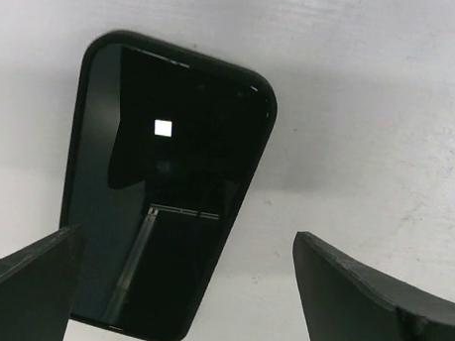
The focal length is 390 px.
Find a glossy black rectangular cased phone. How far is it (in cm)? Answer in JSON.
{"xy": [168, 151], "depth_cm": 16.2}
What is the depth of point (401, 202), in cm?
17.6
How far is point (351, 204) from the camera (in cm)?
17.9
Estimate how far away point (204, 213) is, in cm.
17.6
